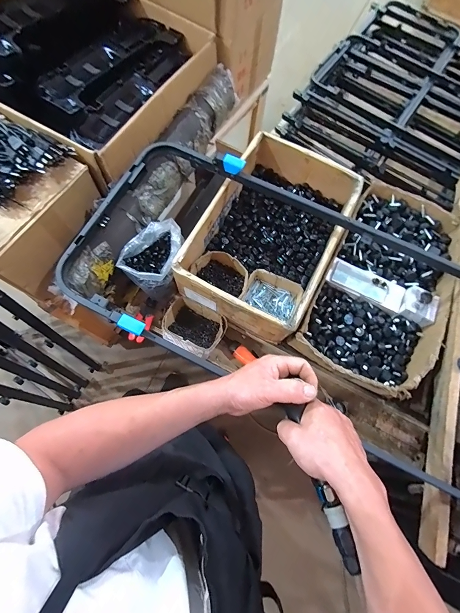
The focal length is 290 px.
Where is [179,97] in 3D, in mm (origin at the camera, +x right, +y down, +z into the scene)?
(-152, -627, 878)

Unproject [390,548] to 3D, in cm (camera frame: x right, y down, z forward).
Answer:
(15.9, 23.9, 28.9)

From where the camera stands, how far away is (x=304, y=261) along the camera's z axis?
2.910 ft

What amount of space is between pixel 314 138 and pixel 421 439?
5.256 feet

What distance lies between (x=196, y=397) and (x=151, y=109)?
0.80 meters

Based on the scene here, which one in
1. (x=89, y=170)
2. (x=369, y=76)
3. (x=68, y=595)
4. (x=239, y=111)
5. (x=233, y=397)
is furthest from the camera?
(x=369, y=76)

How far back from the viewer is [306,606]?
43.12 inches

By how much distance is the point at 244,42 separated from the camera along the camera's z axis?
0.94 meters

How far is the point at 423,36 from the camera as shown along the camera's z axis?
1788 millimetres

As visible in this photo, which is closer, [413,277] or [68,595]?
[68,595]

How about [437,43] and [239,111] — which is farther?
[437,43]

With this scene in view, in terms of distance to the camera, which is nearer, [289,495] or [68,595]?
[68,595]

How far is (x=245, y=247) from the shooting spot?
3.056ft

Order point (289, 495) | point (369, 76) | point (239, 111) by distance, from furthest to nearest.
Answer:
point (369, 76) > point (289, 495) > point (239, 111)

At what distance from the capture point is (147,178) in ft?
2.57

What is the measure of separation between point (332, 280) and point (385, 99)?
1554 millimetres

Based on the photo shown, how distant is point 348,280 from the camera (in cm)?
83.8

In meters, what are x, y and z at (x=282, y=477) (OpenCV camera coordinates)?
(0.242, 0.786, 1.350)

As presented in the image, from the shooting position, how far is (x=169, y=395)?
0.41m

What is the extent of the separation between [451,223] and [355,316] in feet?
1.39

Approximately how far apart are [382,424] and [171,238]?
2.625 ft

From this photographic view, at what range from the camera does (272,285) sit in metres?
0.89

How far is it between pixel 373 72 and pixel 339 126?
15.57 inches
